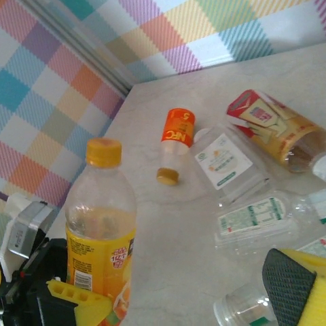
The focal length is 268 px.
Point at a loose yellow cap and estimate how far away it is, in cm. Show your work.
Location: (168, 176)
Endpoints: (157, 174), (178, 178)
Size in pixels = sqrt((178 - 157)^2 + (178 - 174)^2) = 21 px
Actual size: about 3.9 cm
Depth = focal length * actual size / size in pixels = 268 * 3.9 / 21 = 49.8 cm
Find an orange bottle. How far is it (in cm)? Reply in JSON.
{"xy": [176, 133], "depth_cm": 49.6}
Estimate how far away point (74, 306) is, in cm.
23.5
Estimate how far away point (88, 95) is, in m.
0.875
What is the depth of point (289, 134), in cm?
32.8
